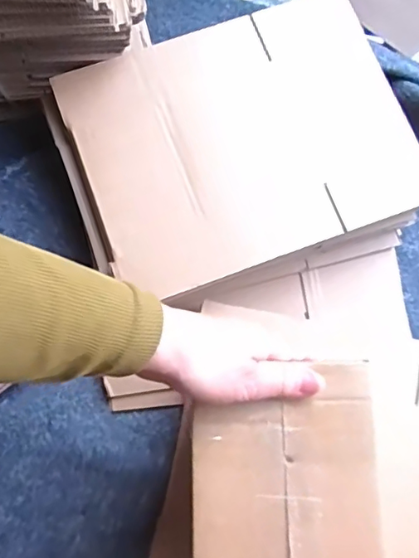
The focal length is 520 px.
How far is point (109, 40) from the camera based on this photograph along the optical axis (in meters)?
0.622

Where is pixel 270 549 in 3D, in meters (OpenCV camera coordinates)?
(0.040, 0.179, 0.361)

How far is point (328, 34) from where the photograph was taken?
0.621 meters

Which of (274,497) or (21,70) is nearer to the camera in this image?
(274,497)

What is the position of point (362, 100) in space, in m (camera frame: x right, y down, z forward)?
(0.184, -0.214, 0.624)

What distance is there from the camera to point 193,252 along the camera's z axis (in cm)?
58.3

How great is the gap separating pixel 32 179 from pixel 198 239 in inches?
10.55

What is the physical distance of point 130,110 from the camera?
0.605 meters

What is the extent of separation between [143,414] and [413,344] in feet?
1.089

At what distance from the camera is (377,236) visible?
0.656 metres

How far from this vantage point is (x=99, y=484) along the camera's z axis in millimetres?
624

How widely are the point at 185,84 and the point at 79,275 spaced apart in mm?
389

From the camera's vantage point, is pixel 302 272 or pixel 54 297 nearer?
pixel 54 297

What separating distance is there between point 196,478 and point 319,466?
0.281 feet

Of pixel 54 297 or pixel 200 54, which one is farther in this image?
pixel 200 54

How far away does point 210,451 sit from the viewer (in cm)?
37.5

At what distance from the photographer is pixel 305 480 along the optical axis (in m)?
0.370

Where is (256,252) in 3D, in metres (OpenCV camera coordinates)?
(0.053, -0.030, 0.585)

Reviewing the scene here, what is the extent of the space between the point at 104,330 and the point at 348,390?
18.0 centimetres

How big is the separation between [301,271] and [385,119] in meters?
0.207

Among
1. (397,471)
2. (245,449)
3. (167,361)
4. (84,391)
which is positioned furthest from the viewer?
(84,391)

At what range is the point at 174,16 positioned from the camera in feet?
2.435

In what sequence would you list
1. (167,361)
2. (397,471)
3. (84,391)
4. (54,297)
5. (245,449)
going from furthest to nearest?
(84,391), (397,471), (245,449), (167,361), (54,297)
